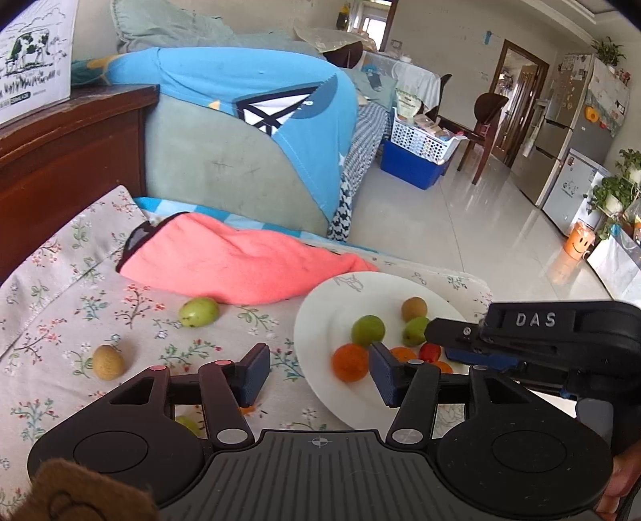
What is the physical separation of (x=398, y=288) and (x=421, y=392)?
27.1 cm

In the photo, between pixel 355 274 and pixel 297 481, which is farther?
pixel 355 274

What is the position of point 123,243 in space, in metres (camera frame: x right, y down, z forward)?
(-0.254, -0.044, 0.322)

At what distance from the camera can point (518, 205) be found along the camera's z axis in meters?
2.173

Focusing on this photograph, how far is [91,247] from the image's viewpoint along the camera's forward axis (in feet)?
0.916

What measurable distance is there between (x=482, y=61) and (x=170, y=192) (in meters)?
4.847

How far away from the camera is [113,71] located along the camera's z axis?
31.6 centimetres

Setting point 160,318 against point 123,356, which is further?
point 160,318

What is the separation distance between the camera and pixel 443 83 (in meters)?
2.052

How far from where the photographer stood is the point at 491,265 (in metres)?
1.176

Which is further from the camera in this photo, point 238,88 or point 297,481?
point 238,88

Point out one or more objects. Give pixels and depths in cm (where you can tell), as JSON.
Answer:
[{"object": "cow-printed box", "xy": [32, 60]}, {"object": "white plate", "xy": [317, 317], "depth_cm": 28.1}, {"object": "green fruit", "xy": [199, 311], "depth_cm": 24.6}, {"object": "dark wooden cabinet", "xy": [68, 160]}, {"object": "pink towel", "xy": [248, 261], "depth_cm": 30.4}, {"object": "brown fruit", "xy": [108, 363], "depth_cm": 18.1}]

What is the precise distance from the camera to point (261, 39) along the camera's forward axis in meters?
0.920

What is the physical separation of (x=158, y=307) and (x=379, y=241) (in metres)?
0.914

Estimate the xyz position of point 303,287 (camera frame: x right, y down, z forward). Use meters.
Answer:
(-0.019, 0.010, 0.311)

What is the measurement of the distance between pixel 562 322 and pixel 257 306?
0.257m

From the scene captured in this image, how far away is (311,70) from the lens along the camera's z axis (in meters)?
0.303

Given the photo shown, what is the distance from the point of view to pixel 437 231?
4.176 feet
